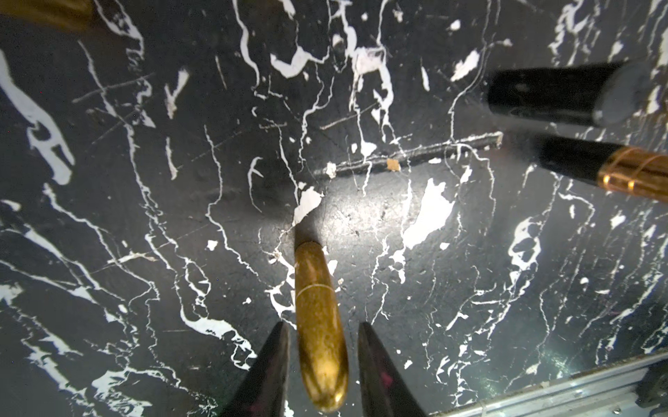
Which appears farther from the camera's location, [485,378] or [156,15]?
[485,378]

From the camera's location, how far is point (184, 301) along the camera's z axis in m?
0.138

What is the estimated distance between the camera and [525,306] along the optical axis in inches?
7.36

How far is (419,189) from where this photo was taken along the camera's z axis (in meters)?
0.131

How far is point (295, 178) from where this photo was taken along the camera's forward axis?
0.389 ft

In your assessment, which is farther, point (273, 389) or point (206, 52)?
point (206, 52)

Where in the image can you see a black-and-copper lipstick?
(614, 169)

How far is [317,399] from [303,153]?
92mm

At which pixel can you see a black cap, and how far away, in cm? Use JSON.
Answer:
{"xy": [564, 94], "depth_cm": 8.8}

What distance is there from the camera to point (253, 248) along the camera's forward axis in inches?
5.14

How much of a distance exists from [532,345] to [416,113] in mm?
236

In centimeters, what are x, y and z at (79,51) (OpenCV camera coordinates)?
(-9.3, -5.4, 8.7)

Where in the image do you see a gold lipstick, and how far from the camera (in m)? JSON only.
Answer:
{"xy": [314, 275], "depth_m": 0.110}

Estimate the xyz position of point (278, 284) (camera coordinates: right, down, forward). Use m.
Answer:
(-0.030, 0.046, 0.143)

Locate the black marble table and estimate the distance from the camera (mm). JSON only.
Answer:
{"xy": [181, 181], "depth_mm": 111}

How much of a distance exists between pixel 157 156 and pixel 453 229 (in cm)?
16.5

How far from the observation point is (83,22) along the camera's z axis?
83 millimetres

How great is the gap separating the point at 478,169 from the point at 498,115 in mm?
27

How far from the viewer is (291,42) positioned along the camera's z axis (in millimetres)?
96

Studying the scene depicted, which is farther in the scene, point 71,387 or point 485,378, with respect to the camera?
point 485,378

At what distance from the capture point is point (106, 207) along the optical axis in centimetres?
11.1
